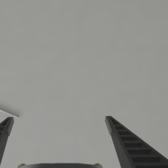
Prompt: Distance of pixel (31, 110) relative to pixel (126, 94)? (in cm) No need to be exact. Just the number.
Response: 13

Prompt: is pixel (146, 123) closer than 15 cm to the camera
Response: Nope

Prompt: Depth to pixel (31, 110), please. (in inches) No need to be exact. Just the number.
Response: 10

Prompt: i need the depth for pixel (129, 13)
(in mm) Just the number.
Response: 226

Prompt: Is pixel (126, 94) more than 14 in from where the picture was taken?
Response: Nope

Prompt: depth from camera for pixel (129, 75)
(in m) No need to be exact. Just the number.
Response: 0.26

